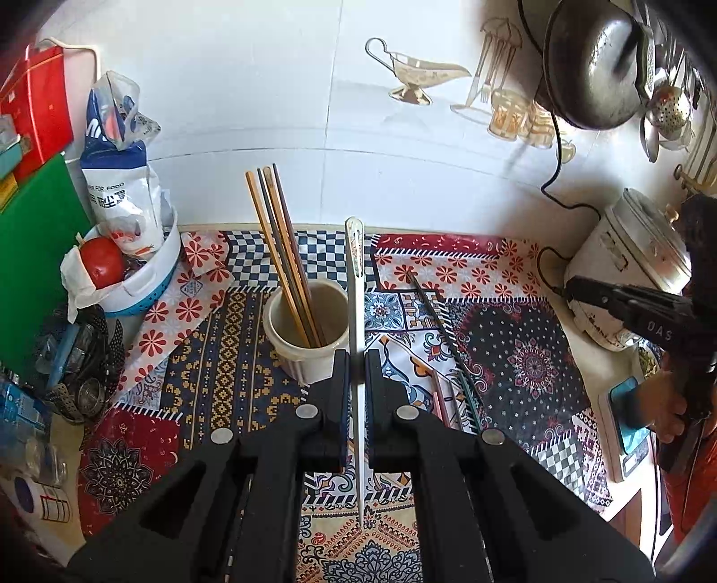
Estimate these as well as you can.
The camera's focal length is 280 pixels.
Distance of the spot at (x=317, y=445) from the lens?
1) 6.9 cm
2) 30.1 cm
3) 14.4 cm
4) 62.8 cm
1
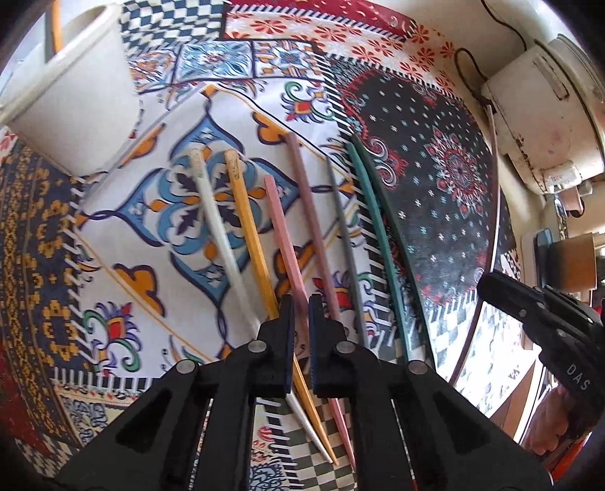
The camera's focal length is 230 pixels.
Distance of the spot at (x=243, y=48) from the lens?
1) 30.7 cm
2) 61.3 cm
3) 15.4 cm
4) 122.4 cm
3
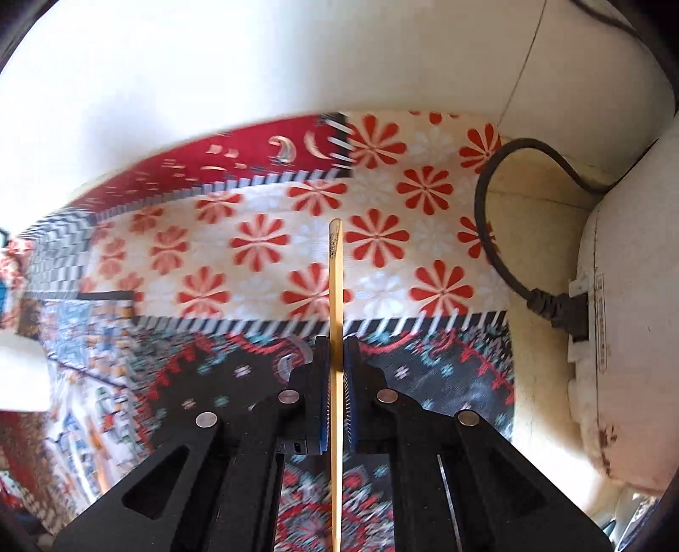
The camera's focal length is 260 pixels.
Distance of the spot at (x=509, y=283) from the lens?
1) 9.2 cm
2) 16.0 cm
2
